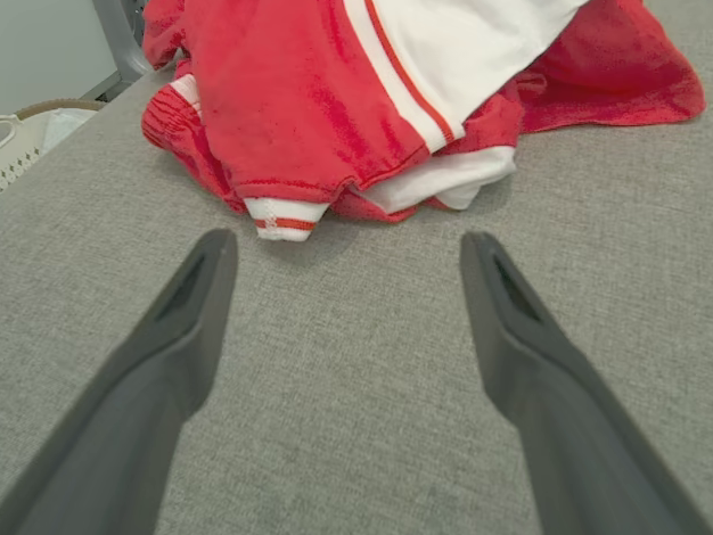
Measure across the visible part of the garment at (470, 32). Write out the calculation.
True size ≈ 20.8 cm
Edge pixels: (161, 90), (642, 1)
Size in the image = √((642 − 161)² + (90 − 1)²) = 489 px
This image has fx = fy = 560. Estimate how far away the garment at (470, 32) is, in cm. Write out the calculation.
Distance = focal length × true size ÷ size in the image = 560 × 20.8 ÷ 489 = 23.8 cm
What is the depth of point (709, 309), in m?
0.186
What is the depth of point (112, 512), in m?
0.062
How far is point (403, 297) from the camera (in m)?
0.199
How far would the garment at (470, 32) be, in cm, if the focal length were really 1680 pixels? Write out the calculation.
Distance = focal length × true size ÷ size in the image = 1680 × 20.8 ÷ 489 = 71.5 cm
